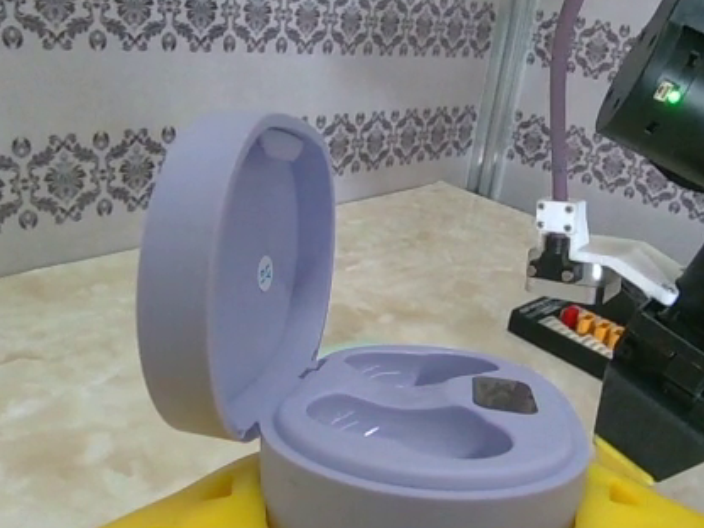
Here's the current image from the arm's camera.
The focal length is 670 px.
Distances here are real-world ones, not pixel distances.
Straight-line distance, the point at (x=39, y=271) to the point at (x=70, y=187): 7 centimetres.
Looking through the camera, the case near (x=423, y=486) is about 6 centimetres away.
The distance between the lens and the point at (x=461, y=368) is 10 centimetres.
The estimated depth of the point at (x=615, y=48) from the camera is 79 centimetres.
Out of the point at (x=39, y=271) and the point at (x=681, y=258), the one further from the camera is the point at (x=681, y=258).
